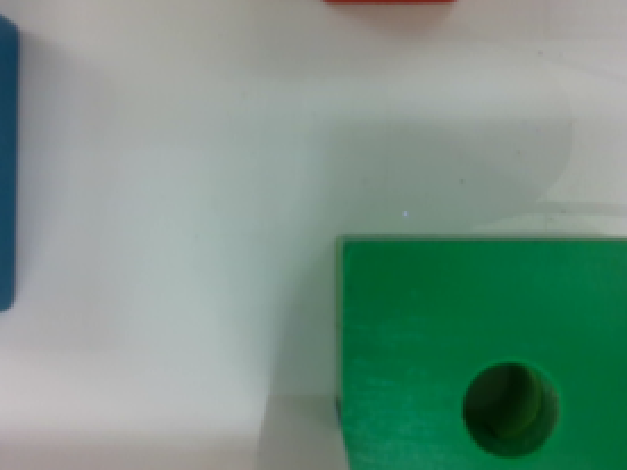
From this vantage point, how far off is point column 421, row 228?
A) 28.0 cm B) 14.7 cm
B
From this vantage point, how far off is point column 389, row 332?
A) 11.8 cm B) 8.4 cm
A
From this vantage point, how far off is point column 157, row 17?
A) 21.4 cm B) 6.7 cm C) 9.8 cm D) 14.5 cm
D
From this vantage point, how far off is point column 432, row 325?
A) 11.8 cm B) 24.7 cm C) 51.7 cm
A
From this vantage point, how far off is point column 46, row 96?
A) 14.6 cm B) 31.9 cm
A
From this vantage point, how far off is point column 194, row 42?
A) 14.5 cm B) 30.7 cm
A
